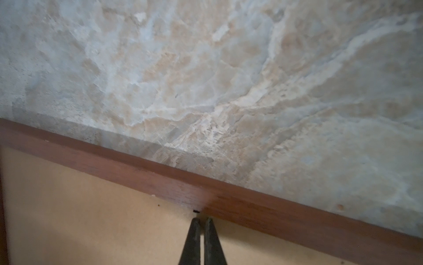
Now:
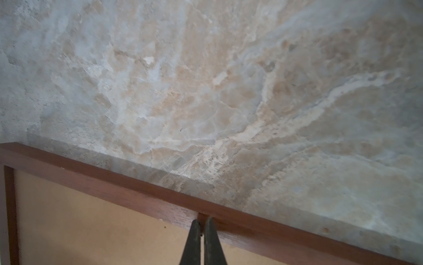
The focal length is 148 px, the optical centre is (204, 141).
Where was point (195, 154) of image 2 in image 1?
[193, 124]
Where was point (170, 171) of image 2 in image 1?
[164, 144]
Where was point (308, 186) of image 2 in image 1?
[321, 156]
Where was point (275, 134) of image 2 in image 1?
[283, 96]
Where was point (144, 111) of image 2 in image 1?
[135, 76]
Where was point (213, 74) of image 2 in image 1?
[212, 28]
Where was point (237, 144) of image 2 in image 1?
[239, 109]
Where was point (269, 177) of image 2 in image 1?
[276, 147]
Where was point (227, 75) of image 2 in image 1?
[228, 28]
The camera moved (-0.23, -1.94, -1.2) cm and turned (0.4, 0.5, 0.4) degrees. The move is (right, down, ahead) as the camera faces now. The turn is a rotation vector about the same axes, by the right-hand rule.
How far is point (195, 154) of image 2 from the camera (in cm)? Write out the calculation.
In image 1: (193, 124)
Lens distortion: small
Without the rotation = (193, 124) rotated by (-0.4, -0.5, -0.4) degrees = (192, 125)
Shift in y = 125 - 154 = -29 px
Pixels from centre = 125 - 141 = -16 px
Depth = (focal length * move down - pixels from centre * move ahead) / shift = (148 * (-1.94) - (-16) * (-1.2)) / (-29) = (-287.12 - 19.2) / (-29) = -306.32 / (-29) = 10.6 cm
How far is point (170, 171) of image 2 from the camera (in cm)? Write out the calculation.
In image 1: (164, 144)
Lens distortion: small
Without the rotation = (164, 144) rotated by (-0.4, -0.5, -0.4) degrees = (163, 145)
Shift in y = 145 - 171 = -26 px
Pixels from centre = 145 - 141 = 4 px
Depth = (focal length * move down - pixels from centre * move ahead) / shift = (148 * (-1.94) - 4 * (-1.2)) / (-26) = (-287.12 - (-4.8)) / (-26) = -282.32 / (-26) = 10.9 cm
